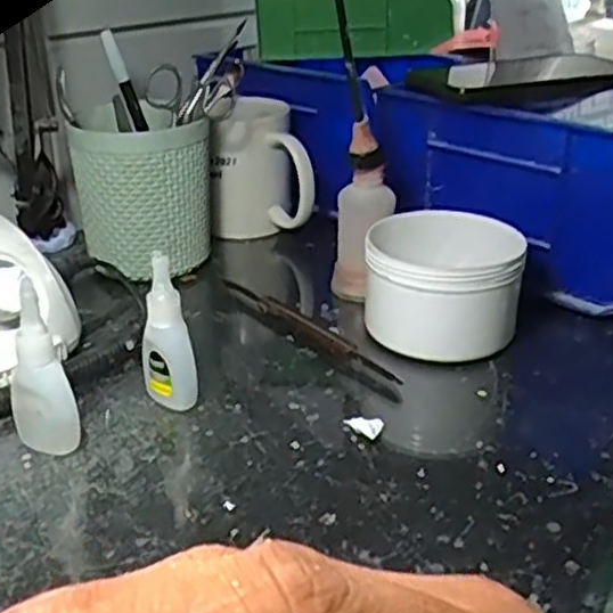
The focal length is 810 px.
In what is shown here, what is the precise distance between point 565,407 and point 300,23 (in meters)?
0.386

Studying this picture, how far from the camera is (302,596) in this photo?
108mm

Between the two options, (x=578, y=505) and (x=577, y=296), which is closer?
(x=578, y=505)

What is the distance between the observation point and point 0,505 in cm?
36.2

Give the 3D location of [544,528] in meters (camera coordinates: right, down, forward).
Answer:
(0.101, 0.094, 0.350)

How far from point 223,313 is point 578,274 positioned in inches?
8.90

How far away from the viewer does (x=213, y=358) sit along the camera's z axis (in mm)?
480

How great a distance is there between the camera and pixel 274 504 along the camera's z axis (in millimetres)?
363

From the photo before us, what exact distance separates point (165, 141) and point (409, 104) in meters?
0.165

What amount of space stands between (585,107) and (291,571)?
0.518m

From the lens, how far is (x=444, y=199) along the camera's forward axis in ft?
1.841

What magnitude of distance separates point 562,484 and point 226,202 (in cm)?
34.0

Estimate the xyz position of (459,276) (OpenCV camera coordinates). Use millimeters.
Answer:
(84, -17, 451)

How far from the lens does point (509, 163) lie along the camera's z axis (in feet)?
1.706

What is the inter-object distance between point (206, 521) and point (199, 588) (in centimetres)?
25.5

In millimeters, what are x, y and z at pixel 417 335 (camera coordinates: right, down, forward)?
(64, 17, 468)

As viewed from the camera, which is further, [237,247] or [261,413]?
[237,247]

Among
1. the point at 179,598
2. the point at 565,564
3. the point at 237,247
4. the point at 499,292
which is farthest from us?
the point at 237,247

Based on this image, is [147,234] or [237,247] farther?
[237,247]

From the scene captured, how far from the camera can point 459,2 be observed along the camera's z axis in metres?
0.889

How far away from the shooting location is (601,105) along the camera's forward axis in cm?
55.3

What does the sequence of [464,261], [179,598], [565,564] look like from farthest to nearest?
1. [464,261]
2. [565,564]
3. [179,598]

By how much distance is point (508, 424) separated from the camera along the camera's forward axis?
419mm
